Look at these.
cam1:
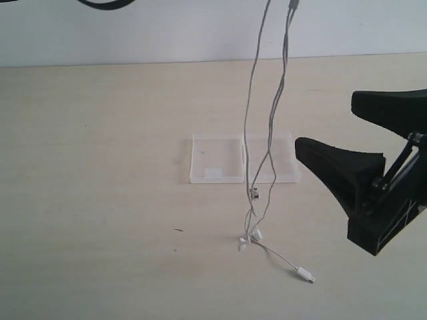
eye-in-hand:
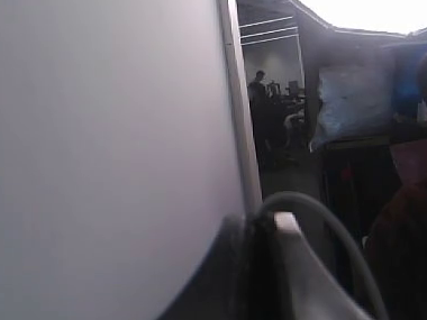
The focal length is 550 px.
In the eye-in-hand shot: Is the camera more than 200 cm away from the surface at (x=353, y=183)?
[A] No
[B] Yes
[B]
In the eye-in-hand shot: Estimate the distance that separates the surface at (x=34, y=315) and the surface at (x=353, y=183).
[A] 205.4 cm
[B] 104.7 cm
[A]
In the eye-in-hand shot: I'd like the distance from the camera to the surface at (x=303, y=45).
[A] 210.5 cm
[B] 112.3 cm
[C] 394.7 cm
[C]
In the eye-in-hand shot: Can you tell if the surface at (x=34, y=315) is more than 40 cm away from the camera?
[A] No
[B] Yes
[B]
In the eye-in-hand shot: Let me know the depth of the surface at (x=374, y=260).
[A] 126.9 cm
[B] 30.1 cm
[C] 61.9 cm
[A]
